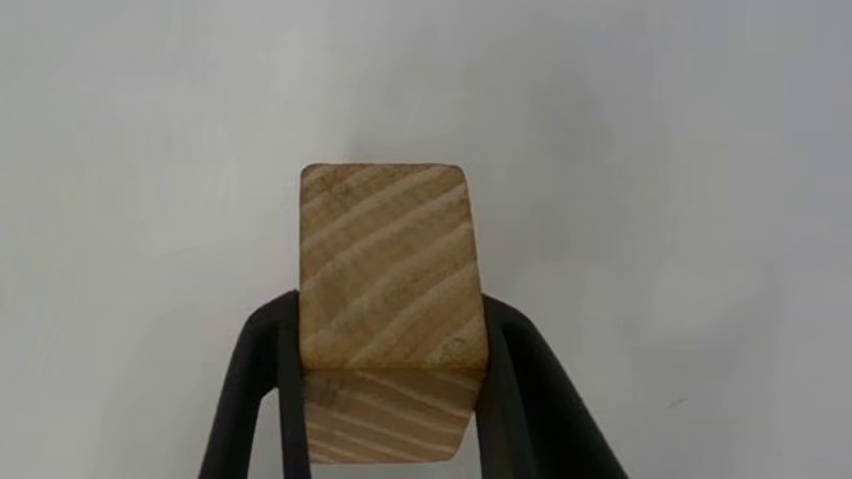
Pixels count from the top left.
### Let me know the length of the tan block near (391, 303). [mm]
Roughly 48 mm.

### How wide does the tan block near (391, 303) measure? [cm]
Approximately 2.6 cm.

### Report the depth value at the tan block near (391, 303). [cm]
Depth: 11.7 cm.

